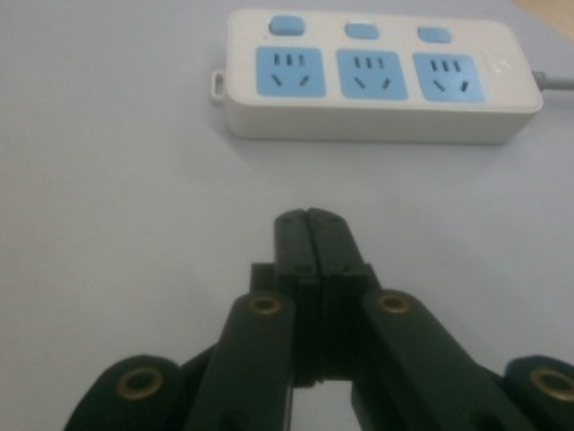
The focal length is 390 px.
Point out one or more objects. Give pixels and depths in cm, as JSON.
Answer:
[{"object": "strip", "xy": [377, 81], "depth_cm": 20.2}]

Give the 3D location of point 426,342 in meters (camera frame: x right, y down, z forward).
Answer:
(0.022, 0.020, 0.062)

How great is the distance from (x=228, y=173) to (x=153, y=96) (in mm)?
67

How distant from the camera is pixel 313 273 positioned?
81 millimetres

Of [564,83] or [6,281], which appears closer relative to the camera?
[6,281]

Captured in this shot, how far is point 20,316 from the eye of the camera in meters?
0.16

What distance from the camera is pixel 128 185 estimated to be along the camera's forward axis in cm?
19.3

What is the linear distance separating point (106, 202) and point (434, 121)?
17.3cm

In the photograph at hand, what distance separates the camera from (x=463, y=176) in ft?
0.72

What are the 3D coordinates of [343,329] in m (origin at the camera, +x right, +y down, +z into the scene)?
(0.012, 0.023, 0.081)

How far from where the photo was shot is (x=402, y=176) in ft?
0.71

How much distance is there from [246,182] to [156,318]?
8.0 cm

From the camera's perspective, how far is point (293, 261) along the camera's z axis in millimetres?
85

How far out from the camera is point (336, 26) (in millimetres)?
218

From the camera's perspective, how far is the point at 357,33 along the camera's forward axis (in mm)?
217

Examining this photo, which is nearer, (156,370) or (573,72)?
(156,370)

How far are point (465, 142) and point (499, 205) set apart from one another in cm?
4.0

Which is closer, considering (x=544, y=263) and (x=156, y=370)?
(x=156, y=370)
